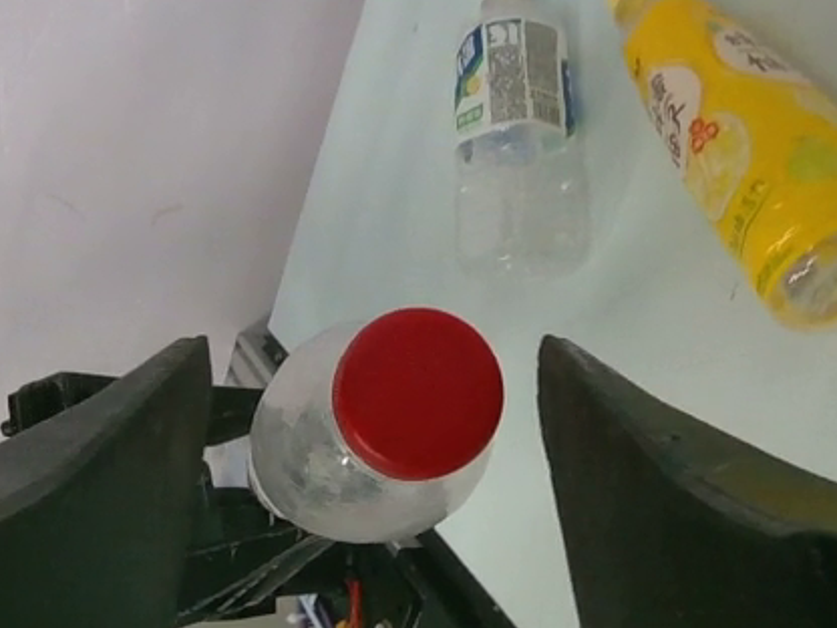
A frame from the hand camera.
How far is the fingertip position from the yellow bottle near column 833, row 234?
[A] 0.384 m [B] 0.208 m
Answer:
B
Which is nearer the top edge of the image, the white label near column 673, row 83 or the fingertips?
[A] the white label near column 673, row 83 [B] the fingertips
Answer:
A
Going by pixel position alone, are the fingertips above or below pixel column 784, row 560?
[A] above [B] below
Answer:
A
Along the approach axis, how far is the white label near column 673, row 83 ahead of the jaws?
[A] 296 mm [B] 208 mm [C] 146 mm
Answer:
B
